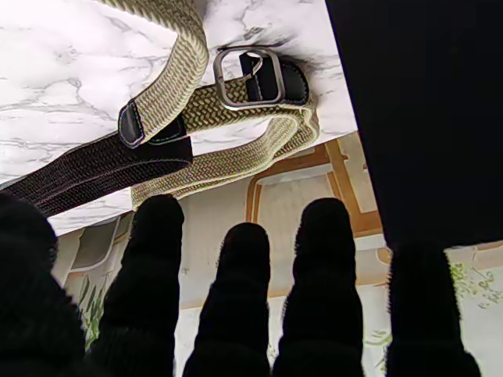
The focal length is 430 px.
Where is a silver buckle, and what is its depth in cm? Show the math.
Location: (258, 51)
Edge pixels: (244, 46), (252, 108)
Size in the image = sqrt((252 - 244)^2 + (108 - 46)^2) = 63 px
Actual size: about 4.1 cm
Distance from the camera = focal length * actual size / size in the image = 430 * 4.1 / 63 = 28.0 cm
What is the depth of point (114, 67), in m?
0.274
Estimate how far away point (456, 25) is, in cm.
17.4
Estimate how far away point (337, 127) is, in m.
0.473
